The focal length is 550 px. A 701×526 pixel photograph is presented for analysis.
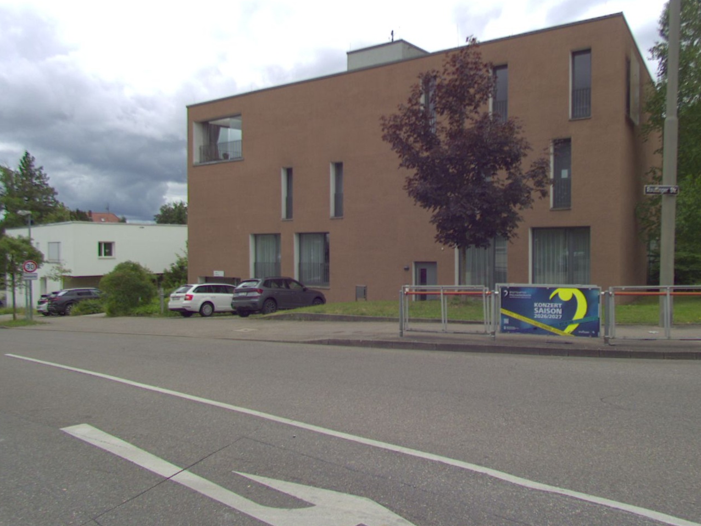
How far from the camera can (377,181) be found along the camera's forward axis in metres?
24.5

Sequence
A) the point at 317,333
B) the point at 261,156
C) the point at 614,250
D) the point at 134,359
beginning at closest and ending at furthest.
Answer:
the point at 134,359
the point at 317,333
the point at 614,250
the point at 261,156

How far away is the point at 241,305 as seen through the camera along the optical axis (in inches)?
839

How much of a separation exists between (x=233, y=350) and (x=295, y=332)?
3269 millimetres

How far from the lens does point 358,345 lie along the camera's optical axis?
38.7 feet

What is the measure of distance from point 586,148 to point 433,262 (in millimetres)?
7398

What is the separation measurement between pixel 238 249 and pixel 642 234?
1959 cm

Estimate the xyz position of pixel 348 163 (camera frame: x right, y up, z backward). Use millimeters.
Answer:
(-85, 4485, -25393)

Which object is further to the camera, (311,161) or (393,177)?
(311,161)

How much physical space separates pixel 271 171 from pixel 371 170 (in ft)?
20.1

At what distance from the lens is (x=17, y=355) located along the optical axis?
13445 mm

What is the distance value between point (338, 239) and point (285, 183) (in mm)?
4503

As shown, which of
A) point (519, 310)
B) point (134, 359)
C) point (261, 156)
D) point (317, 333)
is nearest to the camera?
point (519, 310)

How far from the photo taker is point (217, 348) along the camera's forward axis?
1273 cm

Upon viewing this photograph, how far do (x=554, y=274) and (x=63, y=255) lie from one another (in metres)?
45.5

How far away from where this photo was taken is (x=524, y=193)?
14.7m

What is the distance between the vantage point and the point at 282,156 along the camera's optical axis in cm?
2779

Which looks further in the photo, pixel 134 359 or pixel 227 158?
pixel 227 158

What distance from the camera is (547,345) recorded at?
9.79 metres

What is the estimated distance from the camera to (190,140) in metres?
31.8

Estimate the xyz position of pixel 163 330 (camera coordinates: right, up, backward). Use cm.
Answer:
(-641, -226, -1925)

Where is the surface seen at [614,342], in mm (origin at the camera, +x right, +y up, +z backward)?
(4927, -1435, -9981)

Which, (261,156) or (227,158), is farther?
(227,158)
